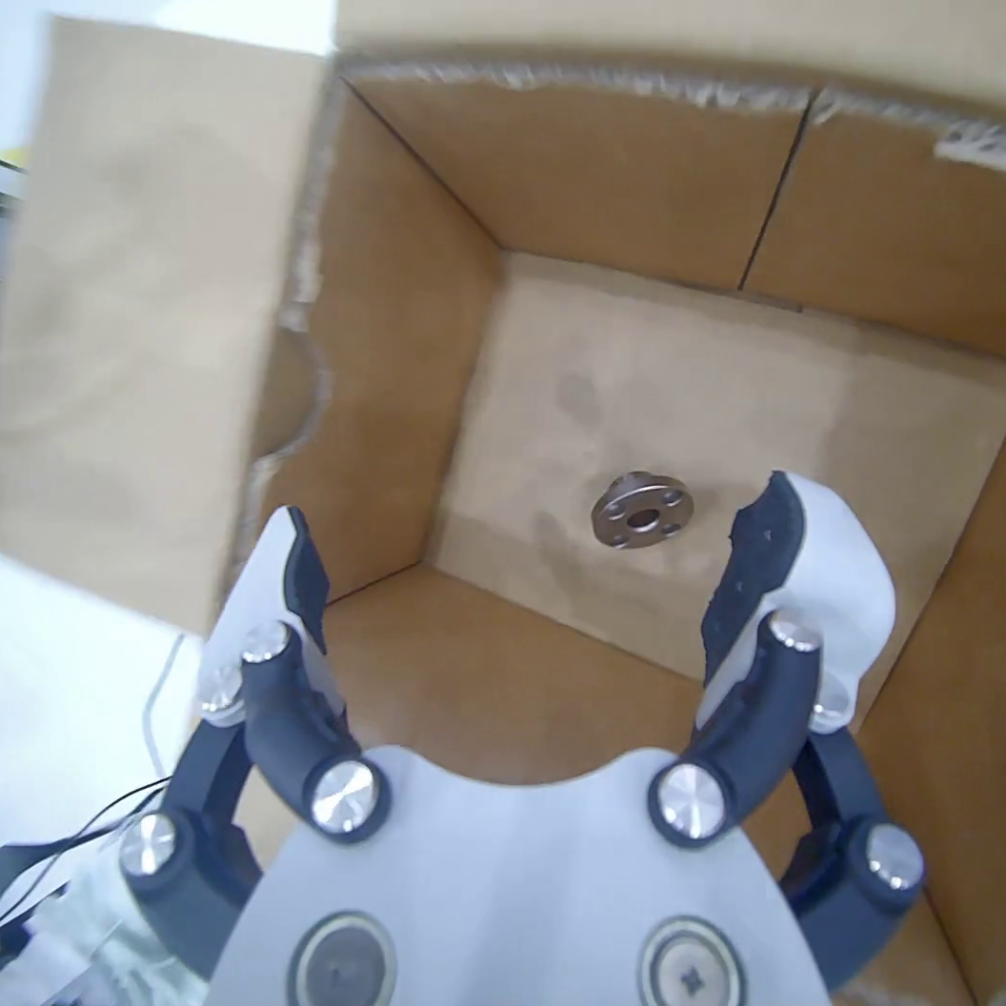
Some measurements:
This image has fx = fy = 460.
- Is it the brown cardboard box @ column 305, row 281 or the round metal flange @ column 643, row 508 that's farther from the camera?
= round metal flange
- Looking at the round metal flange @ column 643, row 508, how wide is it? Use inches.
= 2.1
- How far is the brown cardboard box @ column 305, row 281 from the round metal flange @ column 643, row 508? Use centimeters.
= 18.3
